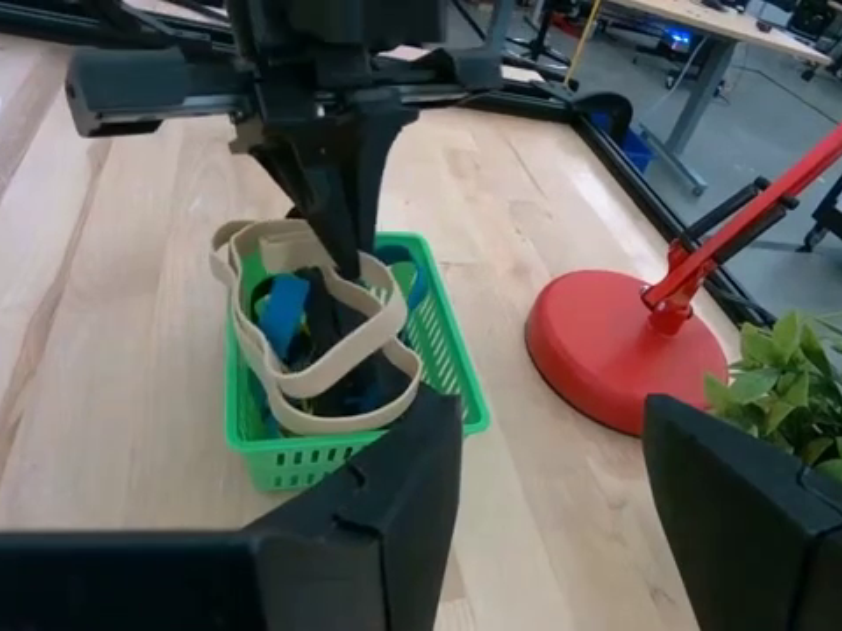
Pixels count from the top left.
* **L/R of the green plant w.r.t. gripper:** Right.
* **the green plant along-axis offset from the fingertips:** 11.8 centimetres.
